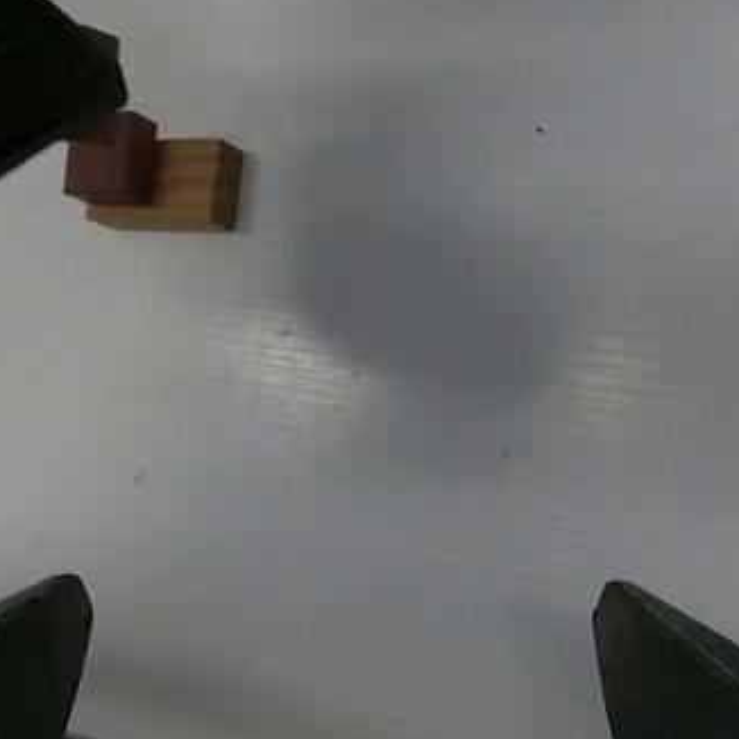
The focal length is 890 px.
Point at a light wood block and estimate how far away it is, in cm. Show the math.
Pixel: (198, 171)
Endpoints: (164, 229), (166, 140)
Size in the image = sqrt((166 - 164)^2 + (229 - 140)^2) = 89 px
Actual size: about 3.1 cm
Depth = focal length * actual size / size in the image = 890 * 3.1 / 89 = 31.0 cm
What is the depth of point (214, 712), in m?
0.335
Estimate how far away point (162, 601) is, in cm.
34.4
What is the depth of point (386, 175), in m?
0.303
